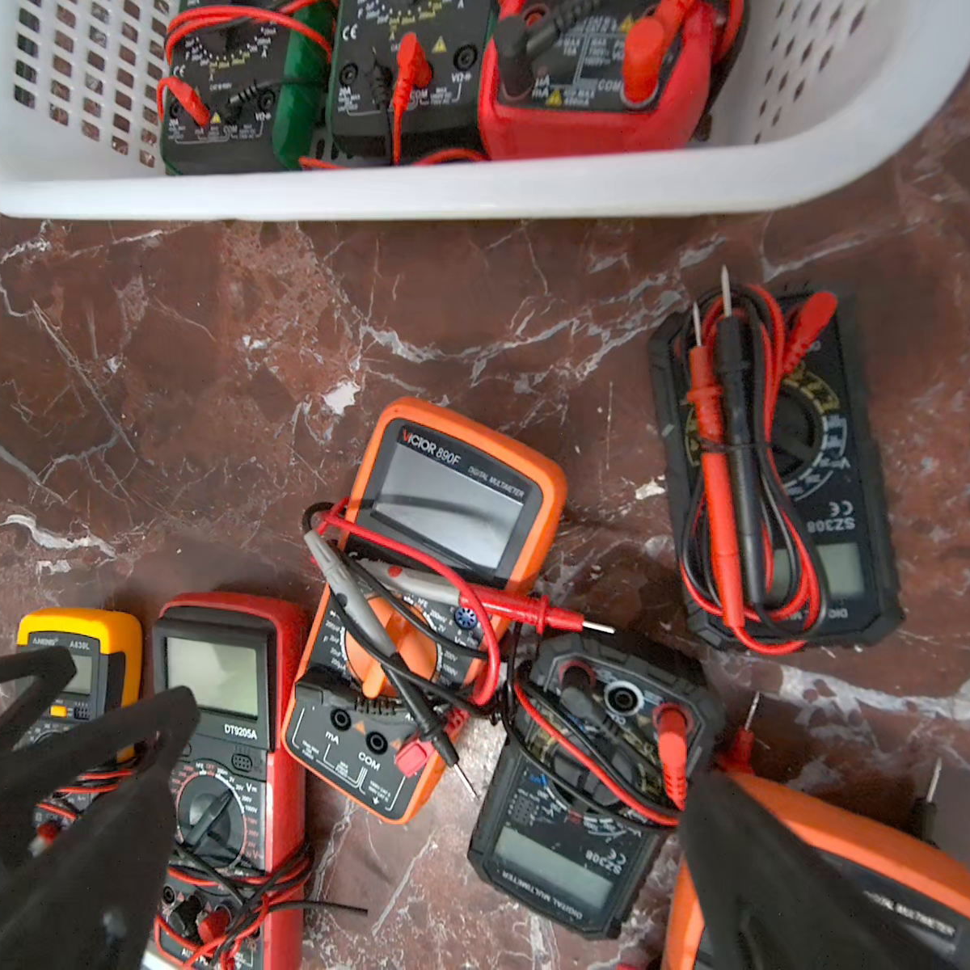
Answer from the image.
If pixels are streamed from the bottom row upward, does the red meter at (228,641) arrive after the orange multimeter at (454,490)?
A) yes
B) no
B
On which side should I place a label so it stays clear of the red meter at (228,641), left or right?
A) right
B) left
A
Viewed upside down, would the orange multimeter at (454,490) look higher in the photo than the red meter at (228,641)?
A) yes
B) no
B
